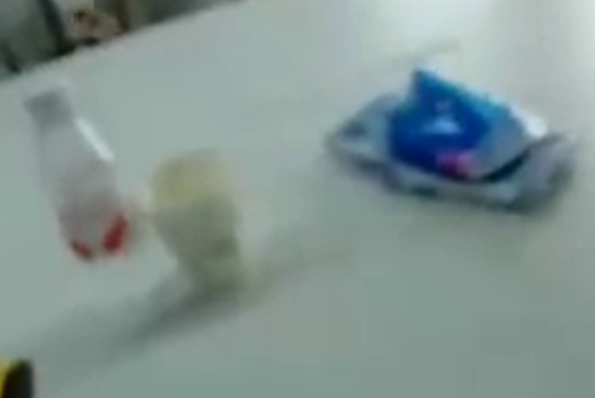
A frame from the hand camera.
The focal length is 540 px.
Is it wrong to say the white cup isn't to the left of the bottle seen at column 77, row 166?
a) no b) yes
a
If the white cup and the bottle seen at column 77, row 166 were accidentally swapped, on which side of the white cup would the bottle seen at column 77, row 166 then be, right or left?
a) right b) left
a
